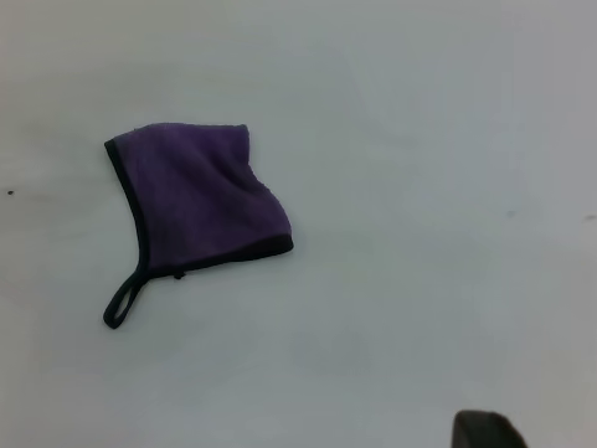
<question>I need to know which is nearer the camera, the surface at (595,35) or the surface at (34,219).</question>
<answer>surface at (34,219)</answer>
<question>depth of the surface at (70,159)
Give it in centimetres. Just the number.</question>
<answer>57.6</answer>
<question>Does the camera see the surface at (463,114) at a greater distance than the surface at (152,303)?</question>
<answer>yes</answer>
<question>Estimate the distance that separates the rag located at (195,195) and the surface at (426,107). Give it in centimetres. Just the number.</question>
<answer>20.7</answer>
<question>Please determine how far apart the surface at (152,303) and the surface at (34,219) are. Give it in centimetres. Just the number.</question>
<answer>11.3</answer>
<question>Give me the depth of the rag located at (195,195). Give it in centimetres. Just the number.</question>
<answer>55.8</answer>
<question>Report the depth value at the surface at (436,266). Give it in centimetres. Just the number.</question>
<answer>54.7</answer>
